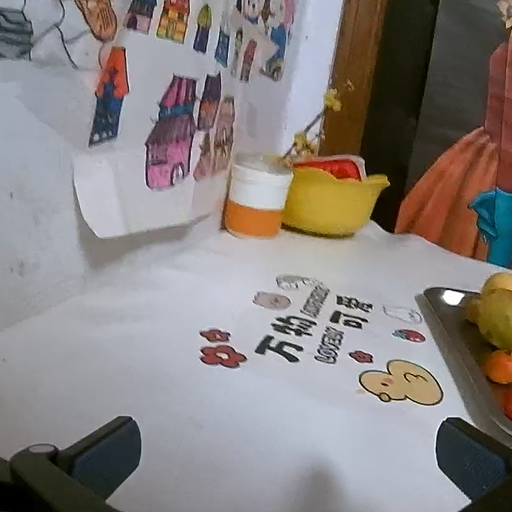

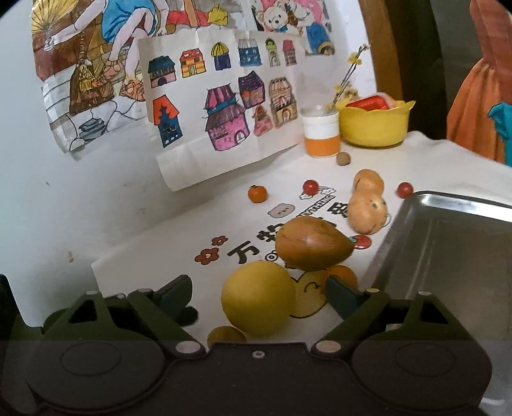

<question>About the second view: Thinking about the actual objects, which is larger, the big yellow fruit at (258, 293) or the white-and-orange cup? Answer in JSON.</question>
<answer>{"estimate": "white-and-orange cup"}</answer>
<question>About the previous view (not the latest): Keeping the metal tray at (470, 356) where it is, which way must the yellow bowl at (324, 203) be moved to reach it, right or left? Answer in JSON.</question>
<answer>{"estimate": "right"}</answer>
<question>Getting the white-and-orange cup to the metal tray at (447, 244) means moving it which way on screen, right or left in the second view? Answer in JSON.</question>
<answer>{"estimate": "right"}</answer>
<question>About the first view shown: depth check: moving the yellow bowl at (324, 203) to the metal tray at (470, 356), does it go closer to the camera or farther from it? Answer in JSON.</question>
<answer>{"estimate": "closer"}</answer>
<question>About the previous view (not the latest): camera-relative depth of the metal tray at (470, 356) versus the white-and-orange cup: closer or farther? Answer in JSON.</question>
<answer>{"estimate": "closer"}</answer>
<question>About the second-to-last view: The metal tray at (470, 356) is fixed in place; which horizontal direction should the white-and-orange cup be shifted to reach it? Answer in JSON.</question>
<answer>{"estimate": "right"}</answer>
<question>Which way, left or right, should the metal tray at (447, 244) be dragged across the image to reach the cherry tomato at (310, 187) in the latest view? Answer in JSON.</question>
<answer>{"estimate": "left"}</answer>
